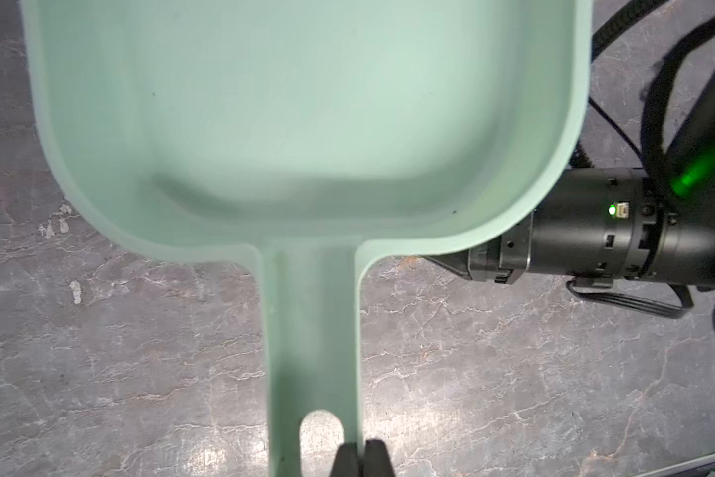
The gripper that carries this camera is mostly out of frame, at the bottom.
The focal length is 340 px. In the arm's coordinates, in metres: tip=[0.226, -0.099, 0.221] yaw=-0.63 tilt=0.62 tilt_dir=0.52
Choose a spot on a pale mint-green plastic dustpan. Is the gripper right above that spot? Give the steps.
Pale mint-green plastic dustpan: at (300, 130)
Spot straight below the gripper: (282, 357)
Error right in the image ≈ -0.013 m, after correcting for the viewing angle (in raw pixels, the point is right of the landing spot)
Error up in the image ≈ 0.098 m
Image right, in the arm's axes = (cos(yaw), sin(yaw)) = (cos(-0.63), sin(-0.63)) = (0.808, -0.589)
Image up, in the arm's axes = (-sin(yaw), cos(yaw)) = (0.589, 0.808)
Move = error right × image right + error up × image up = -0.013 × (0.808, -0.589) + 0.098 × (0.589, 0.808) = (0.047, 0.087) m
New position = tip + move = (0.226, -0.099) + (0.047, 0.087) = (0.273, -0.012) m
Length of the move = √(0.047² + 0.087²) = 0.099 m
Lined up (within 0.02 m)? 0.099 ≥ 0.02, so no
